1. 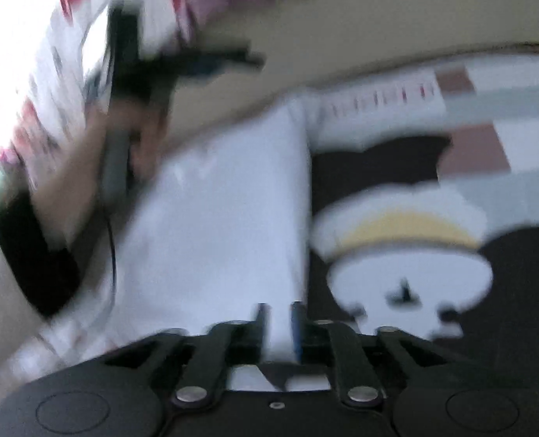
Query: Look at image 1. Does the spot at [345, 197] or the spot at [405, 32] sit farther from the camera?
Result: spot at [405, 32]
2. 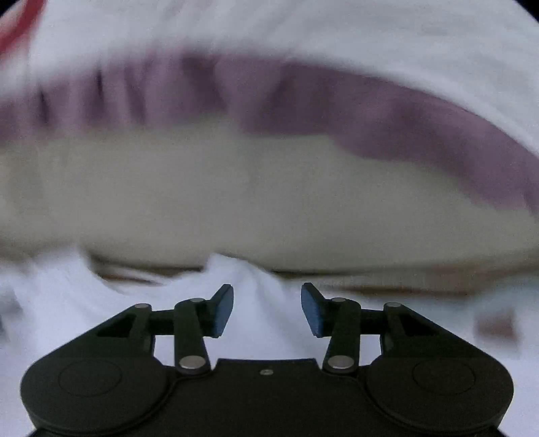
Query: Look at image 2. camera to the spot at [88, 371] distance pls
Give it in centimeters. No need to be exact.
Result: 4
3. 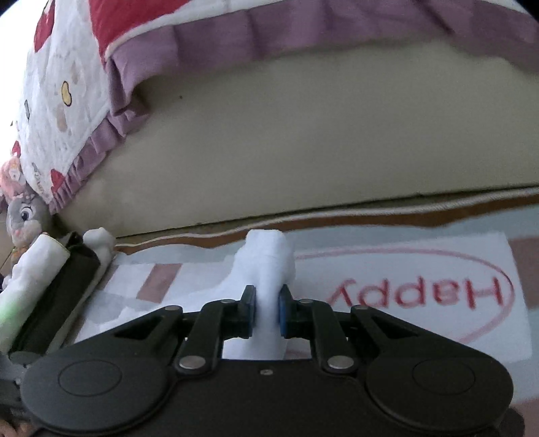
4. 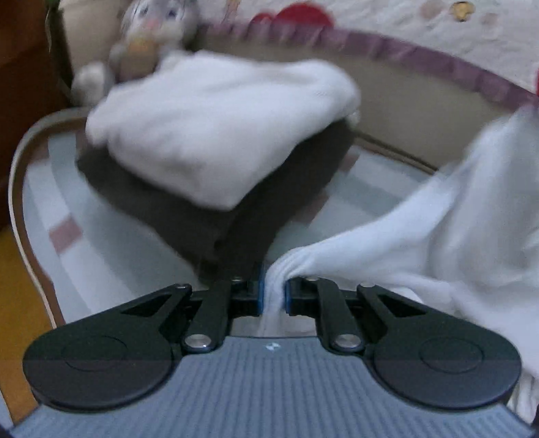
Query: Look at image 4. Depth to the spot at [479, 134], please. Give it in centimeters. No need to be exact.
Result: 31
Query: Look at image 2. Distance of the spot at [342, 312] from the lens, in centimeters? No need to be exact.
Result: 9
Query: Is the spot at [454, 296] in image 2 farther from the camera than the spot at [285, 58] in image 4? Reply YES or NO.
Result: NO
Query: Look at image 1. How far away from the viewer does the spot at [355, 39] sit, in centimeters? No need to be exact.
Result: 36
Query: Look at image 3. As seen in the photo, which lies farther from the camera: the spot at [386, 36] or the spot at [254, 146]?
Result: spot at [254, 146]
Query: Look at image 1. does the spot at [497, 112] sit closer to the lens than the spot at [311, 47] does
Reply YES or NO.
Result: YES
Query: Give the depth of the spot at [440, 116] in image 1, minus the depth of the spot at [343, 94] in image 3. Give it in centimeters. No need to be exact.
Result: 7
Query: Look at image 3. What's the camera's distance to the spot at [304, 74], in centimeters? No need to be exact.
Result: 17
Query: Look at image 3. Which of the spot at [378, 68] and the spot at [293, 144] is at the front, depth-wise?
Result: spot at [378, 68]
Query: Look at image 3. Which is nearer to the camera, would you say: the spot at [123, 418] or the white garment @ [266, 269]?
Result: spot at [123, 418]
